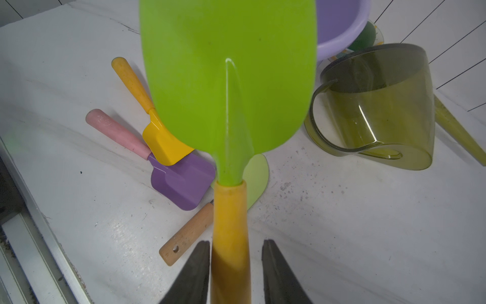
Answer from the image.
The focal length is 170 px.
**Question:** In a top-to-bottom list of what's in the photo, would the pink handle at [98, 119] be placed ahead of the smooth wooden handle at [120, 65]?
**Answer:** No.

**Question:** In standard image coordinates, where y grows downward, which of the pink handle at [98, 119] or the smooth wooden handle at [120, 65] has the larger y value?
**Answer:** The pink handle.

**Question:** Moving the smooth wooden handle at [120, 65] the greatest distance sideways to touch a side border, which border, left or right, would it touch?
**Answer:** Right.

